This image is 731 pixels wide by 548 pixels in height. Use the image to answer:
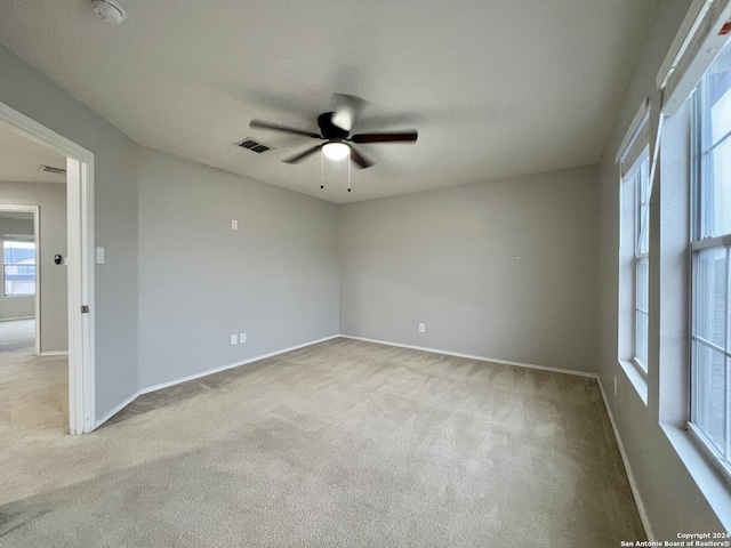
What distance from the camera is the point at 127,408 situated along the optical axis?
8.54ft

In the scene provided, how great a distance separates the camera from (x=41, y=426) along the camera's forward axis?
2.27m

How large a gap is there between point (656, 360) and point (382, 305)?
3.77m

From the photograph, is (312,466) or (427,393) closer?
(312,466)

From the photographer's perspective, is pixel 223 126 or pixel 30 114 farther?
pixel 223 126

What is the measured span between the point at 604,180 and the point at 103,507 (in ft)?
14.7

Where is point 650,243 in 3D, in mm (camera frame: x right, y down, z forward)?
(1402, -149, 1438)

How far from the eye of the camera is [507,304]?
3.86 m

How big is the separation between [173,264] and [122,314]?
71 centimetres

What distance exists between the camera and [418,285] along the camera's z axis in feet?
15.0

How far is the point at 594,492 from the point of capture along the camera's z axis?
162cm

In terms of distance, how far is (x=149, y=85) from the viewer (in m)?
1.95

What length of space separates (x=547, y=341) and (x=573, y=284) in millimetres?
759

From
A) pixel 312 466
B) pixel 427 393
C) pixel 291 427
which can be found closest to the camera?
pixel 312 466

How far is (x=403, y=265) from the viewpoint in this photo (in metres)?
4.70

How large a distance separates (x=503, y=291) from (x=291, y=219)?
321 cm

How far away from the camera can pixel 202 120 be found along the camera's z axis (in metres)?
2.40

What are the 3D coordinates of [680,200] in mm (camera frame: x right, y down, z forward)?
(1319, -309, 1226)

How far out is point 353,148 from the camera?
237 cm

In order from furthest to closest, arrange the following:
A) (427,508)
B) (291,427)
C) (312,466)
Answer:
(291,427), (312,466), (427,508)

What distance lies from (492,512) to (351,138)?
2464mm

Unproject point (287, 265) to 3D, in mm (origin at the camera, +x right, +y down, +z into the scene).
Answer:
(-1188, -130, 4441)

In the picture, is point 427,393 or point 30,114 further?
point 427,393
